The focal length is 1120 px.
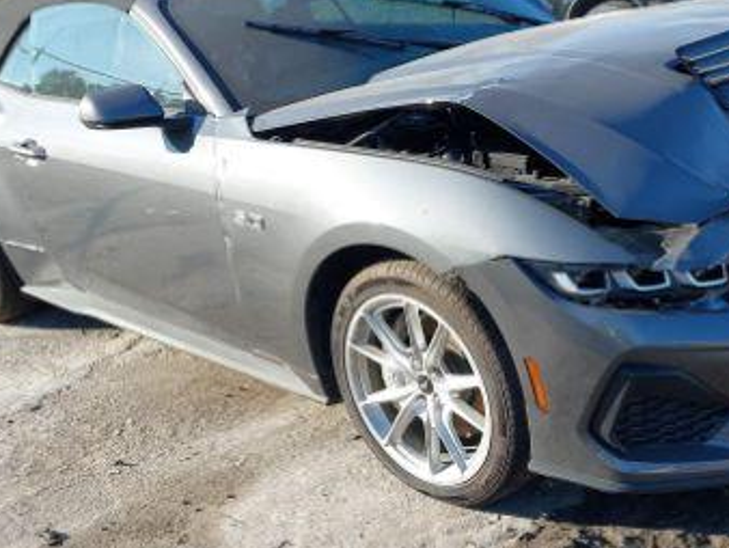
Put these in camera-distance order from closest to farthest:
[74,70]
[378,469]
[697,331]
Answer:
[697,331] < [378,469] < [74,70]

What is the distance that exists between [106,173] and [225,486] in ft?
4.18

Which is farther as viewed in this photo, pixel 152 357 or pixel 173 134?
pixel 152 357

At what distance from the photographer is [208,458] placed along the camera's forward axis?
3.98m

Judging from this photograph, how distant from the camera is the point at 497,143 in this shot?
350 cm

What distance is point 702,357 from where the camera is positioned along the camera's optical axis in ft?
8.97

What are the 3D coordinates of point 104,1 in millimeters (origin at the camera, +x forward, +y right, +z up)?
(4417, -998, 1053)

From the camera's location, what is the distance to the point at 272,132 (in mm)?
3663

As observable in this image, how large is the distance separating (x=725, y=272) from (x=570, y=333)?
429 millimetres

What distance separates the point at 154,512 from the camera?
145 inches

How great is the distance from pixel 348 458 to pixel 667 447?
4.20 feet

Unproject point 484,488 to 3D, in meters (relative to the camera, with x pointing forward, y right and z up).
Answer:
(3.23, 0.35, -0.63)

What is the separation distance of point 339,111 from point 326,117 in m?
0.05

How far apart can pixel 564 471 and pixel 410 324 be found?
0.64 m

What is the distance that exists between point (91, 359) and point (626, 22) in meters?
2.71

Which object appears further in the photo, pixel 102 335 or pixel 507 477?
pixel 102 335

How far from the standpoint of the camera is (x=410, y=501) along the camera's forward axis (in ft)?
11.5

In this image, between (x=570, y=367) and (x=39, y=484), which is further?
(x=39, y=484)

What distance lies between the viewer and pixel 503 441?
310 centimetres

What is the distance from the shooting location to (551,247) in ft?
9.36

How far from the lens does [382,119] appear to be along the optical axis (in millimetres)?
3545

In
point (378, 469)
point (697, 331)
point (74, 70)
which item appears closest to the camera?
point (697, 331)

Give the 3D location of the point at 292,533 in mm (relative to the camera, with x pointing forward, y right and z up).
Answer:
(3427, -219, -793)
